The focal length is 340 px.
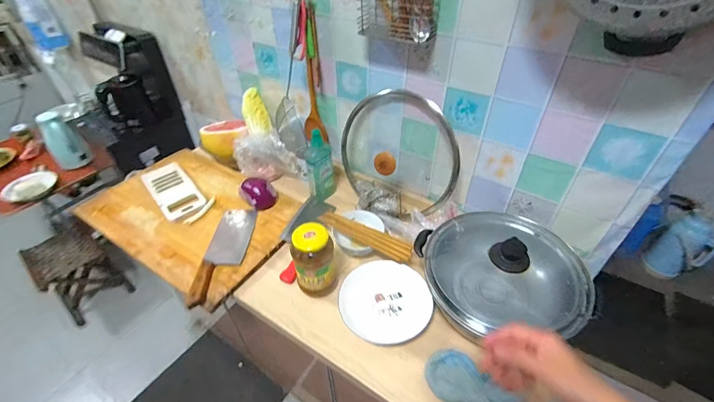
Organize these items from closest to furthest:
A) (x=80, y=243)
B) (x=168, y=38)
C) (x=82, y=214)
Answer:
(x=82, y=214) → (x=168, y=38) → (x=80, y=243)

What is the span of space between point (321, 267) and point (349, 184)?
0.372 meters

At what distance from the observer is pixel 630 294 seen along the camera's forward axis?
1.669 meters

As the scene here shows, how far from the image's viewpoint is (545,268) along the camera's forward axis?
0.673 meters

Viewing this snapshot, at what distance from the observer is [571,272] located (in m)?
0.633

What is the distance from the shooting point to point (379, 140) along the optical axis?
90.1 cm

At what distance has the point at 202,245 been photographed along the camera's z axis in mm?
837

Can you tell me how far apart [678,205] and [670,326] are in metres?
0.607

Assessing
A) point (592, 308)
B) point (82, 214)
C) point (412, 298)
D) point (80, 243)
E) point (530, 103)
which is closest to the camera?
point (592, 308)

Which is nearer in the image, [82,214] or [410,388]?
[410,388]

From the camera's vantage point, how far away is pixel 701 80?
493mm

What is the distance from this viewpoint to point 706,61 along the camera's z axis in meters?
0.480

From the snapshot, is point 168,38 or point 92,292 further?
point 92,292

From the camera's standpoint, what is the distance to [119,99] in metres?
1.258

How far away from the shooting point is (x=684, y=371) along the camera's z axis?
1.563m

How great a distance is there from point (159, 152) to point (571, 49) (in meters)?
1.417

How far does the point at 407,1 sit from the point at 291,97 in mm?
499

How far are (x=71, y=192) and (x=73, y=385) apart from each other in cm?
128.2

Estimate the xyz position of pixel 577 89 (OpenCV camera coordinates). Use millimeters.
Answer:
(385, -195, 590)

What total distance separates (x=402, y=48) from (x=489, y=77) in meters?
0.194

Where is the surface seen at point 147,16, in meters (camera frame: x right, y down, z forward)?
(-0.723, -0.639, 1.165)

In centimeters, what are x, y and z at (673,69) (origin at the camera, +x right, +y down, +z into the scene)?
(47.3, -19.7, 50.4)

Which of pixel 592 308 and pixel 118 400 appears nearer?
pixel 592 308
